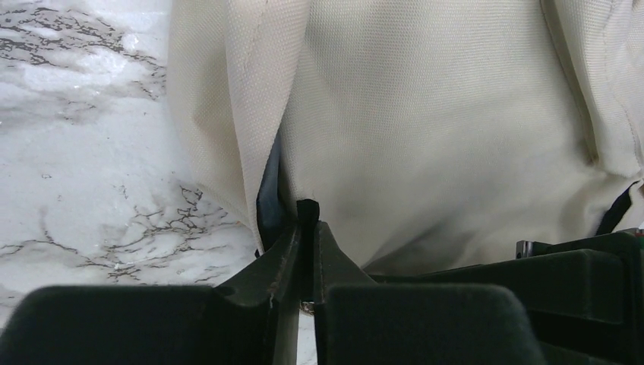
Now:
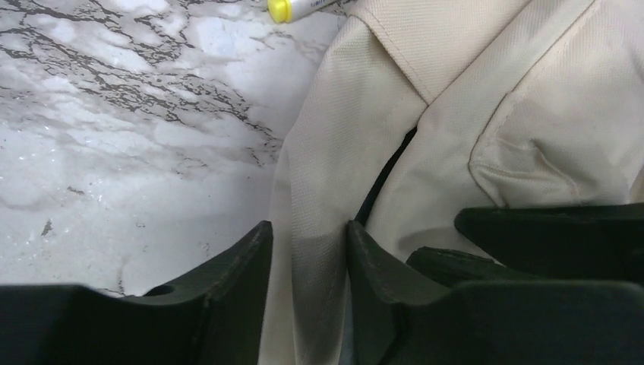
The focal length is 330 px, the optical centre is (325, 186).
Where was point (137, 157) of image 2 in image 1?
[17, 107]
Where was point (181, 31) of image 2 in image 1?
out of view
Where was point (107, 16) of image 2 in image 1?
out of view
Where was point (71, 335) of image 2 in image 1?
on the gripper
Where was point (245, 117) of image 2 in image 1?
[121, 48]
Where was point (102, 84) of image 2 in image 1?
out of view
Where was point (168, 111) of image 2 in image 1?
[31, 54]
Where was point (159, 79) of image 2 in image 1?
[6, 18]
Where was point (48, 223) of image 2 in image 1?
out of view
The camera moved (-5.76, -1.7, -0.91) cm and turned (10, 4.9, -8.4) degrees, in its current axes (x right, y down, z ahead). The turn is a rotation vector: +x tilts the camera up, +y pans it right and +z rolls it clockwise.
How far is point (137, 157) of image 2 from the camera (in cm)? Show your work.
Same point in image 1: (17, 107)
Lens distortion: small
Without the rotation = (17, 107) rotated by (-10, -4.9, 8.4) degrees = (-14, 114)
Parallax in x = -14 - 137 = -151 px
Pixels from centre = -14 - 325 = -339 px
Depth = (focal length * move right - pixels from centre * move ahead) / parallax = (330 * (-5.76) - (-339) * (-0.91)) / (-151) = (-1900.8 - 308.49) / (-151) = -2209.29 / (-151) = 14.6 cm
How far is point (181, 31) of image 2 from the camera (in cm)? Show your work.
Same point in image 1: out of view, so can't triangulate
Depth: about 14.0 cm
